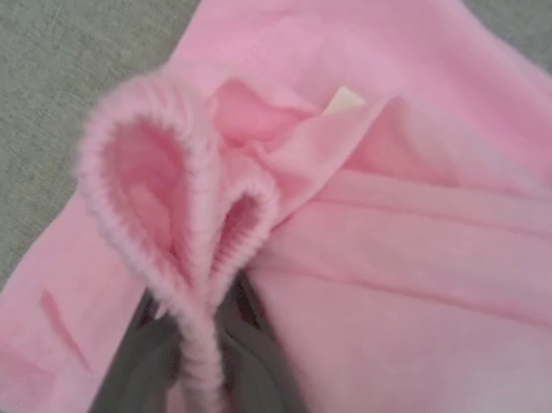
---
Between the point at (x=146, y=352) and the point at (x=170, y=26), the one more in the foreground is the point at (x=146, y=352).
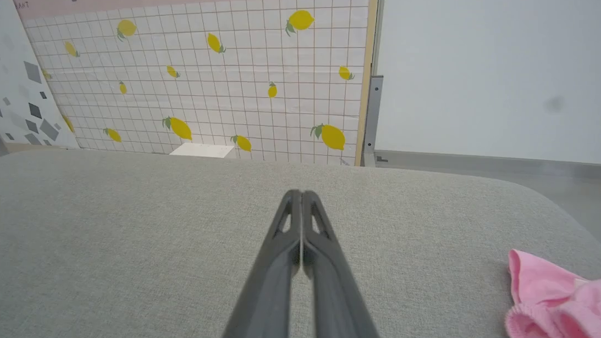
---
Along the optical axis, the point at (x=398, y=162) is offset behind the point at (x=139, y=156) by 0.57 m.
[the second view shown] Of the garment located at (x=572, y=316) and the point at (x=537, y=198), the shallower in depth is the garment located at (x=572, y=316).
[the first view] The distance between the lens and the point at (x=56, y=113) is 0.11 m.
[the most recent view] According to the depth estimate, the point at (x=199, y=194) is 0.35 m from the camera.
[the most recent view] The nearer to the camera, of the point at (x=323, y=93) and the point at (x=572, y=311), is the point at (x=572, y=311).
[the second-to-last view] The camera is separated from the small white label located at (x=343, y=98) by 0.11 m.
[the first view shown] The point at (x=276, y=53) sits 0.11 m from the camera.
